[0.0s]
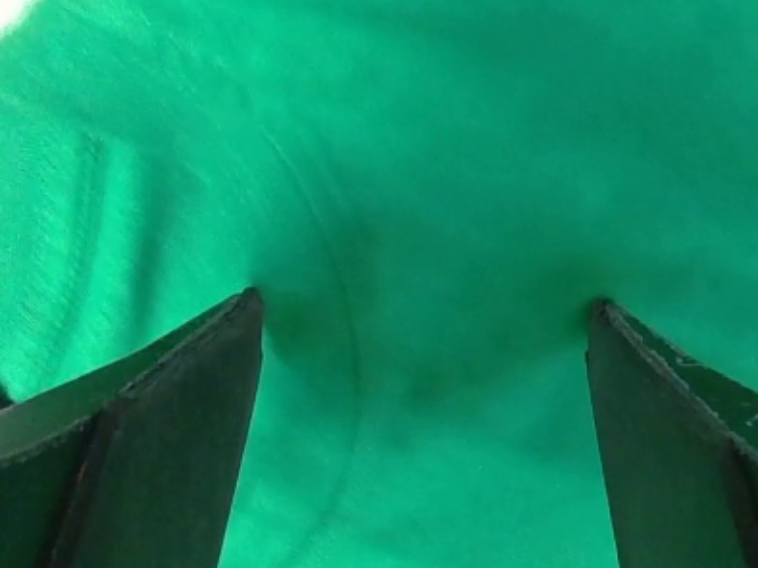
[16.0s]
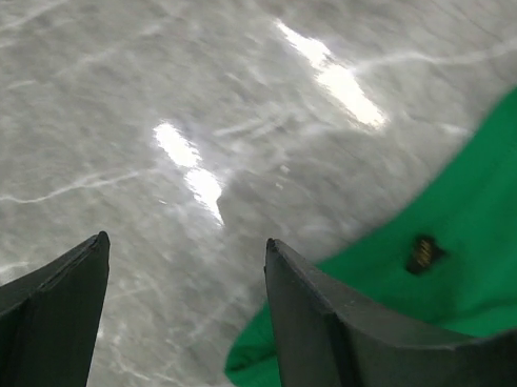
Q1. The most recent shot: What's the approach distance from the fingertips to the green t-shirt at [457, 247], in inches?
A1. 0.7 inches

